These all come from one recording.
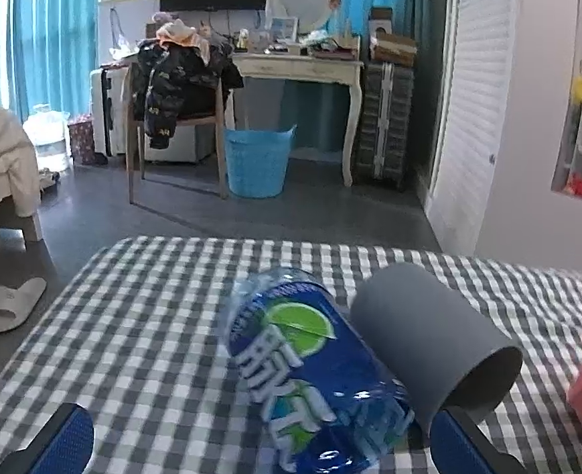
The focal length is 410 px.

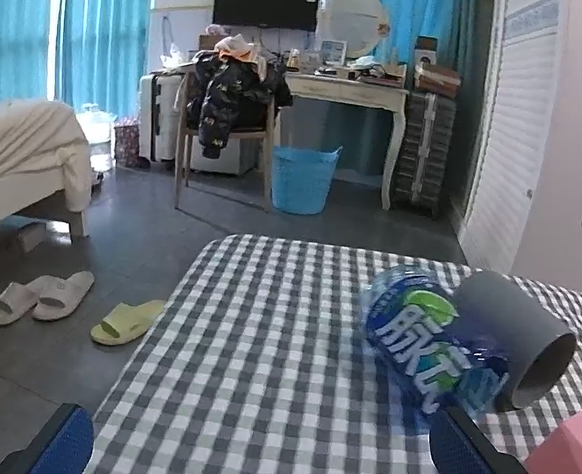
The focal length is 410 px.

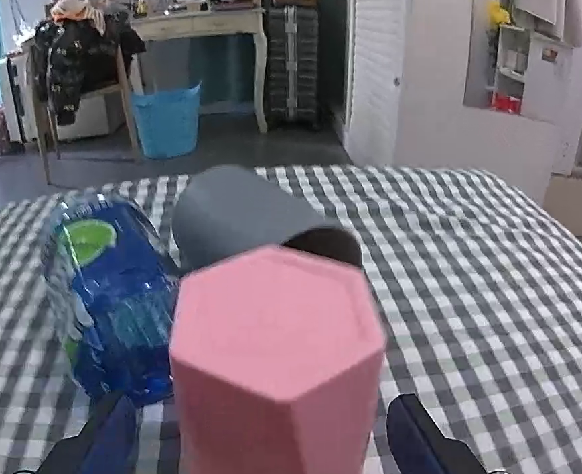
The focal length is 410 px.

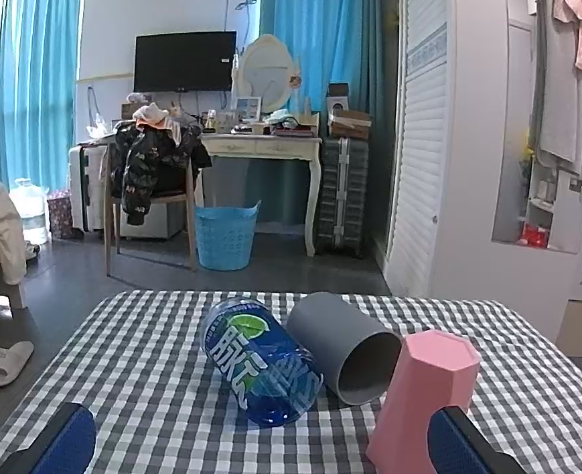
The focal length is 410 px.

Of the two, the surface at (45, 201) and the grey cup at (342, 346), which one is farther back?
The surface at (45, 201)
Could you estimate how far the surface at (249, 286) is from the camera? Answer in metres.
1.96 metres
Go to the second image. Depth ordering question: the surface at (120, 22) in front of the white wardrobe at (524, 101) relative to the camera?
Nope
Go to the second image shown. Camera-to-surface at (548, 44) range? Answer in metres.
1.08 metres
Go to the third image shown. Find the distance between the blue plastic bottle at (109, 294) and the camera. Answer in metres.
0.15 metres
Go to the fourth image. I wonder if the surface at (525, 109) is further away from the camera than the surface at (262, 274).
Nope
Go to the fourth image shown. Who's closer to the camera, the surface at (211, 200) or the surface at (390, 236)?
The surface at (390, 236)
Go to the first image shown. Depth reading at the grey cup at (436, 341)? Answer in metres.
0.20 metres
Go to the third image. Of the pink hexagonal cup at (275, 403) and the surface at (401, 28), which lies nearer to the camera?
The pink hexagonal cup at (275, 403)
